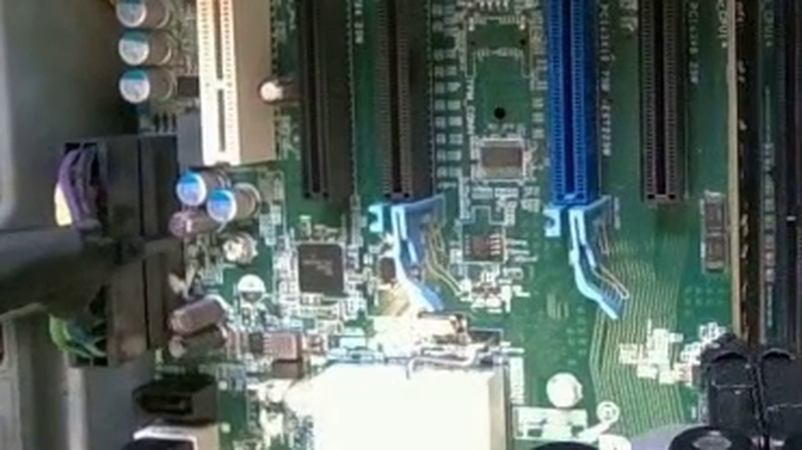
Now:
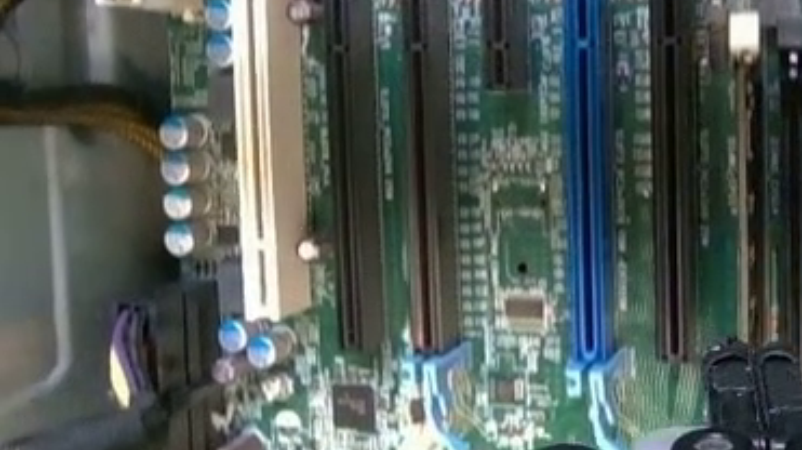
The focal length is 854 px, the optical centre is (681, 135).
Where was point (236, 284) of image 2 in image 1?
[196, 135]
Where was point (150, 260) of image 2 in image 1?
[103, 108]
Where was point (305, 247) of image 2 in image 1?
[268, 88]
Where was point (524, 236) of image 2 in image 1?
[502, 79]
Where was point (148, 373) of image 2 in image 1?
[95, 207]
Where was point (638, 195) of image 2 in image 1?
[623, 31]
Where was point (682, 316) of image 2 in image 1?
[669, 159]
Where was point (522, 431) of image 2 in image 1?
[498, 290]
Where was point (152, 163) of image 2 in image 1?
[107, 7]
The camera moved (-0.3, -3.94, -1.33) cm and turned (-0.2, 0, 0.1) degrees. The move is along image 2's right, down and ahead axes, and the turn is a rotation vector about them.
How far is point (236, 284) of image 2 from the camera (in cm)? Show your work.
In image 1: (196, 135)
Lens distortion: small
Corrected for the turn = (196, 135) rotated by (0.2, 0, -0.1) degrees = (196, 133)
Parallax in y = 133 − 284 = -151 px
Pixels from centre = 133 − 135 = -2 px
Depth = (focal length × move down − pixels from centre × move ahead) / parallax = (854 × (-3.94) − (-2) × (-1.33)) / (-151) = (-3364.76 − 2.66) / (-151) = -3367.42 / (-151) = 22.3 cm
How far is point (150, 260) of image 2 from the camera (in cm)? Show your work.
In image 1: (103, 108)
Lens distortion: too large to triangulate
Depth by eye ≈ 22.2 cm
